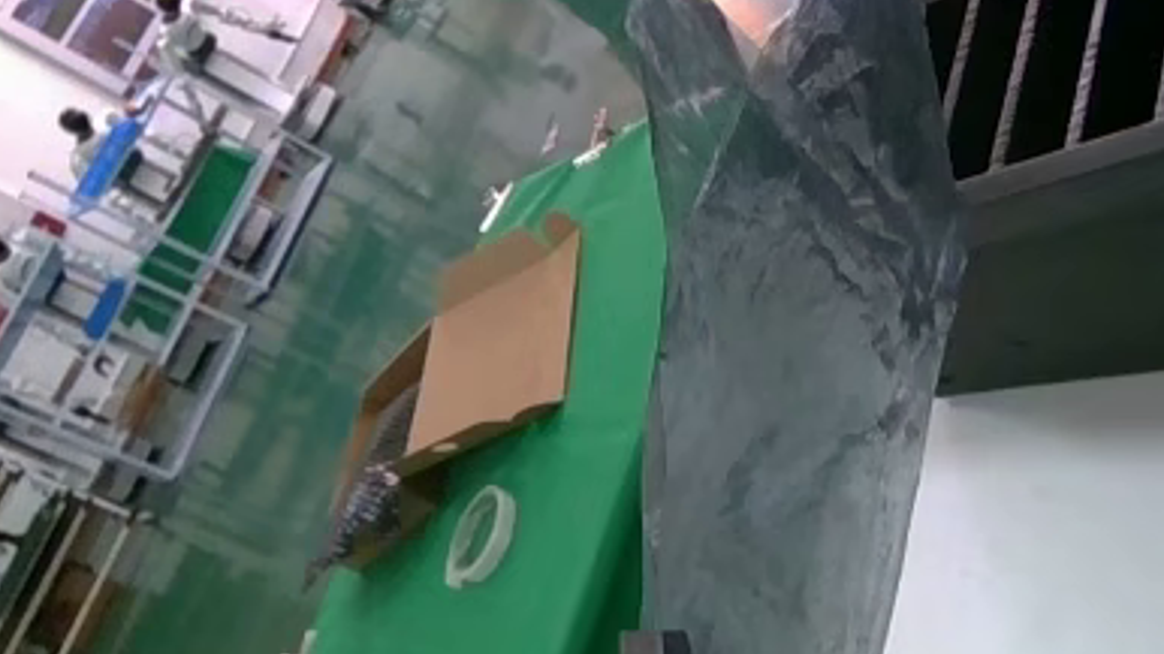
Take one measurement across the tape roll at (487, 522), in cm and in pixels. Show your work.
Physical size ≈ 9.6 cm
Opposite edges: (456, 590), (504, 493)
Apparent size = √((504 - 456)² + (590 - 493)²) = 108 px
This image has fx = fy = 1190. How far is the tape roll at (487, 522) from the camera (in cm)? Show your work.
Depth = focal length · physical size / apparent size = 1190 · 9.6 / 108 = 105.8 cm
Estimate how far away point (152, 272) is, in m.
6.433
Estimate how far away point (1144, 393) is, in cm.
52.6
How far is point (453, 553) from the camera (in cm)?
109.0
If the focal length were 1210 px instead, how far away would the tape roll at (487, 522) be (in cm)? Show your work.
Depth = focal length · physical size / apparent size = 1210 · 9.6 / 108 = 107.6 cm
